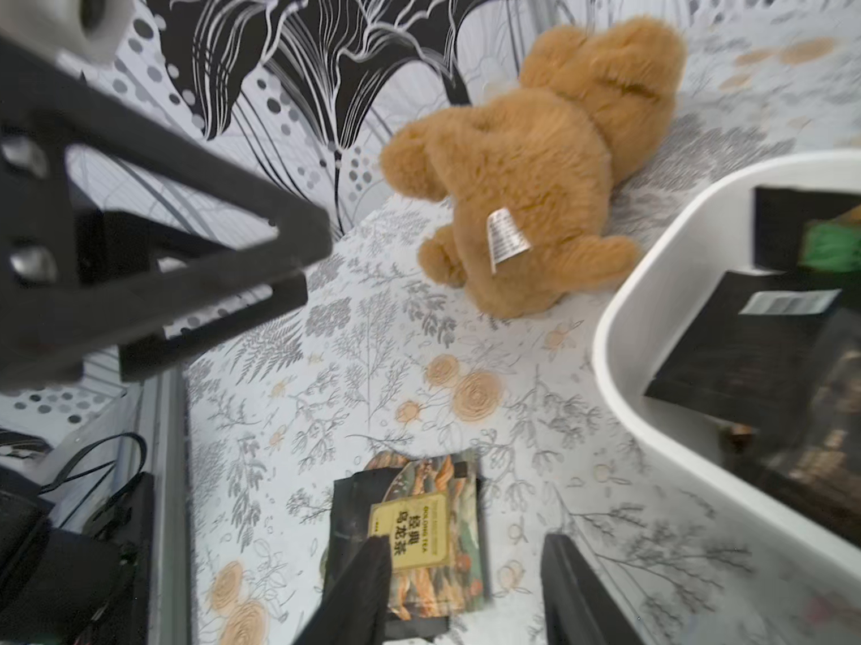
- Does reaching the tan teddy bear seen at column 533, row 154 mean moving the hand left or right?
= right
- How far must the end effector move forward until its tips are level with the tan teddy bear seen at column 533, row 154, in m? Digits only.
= 0.170
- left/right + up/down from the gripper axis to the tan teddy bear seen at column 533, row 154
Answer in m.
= right: 0.035 and up: 0.079
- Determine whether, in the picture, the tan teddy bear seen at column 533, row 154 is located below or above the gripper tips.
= above
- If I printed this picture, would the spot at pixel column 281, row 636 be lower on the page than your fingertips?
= yes
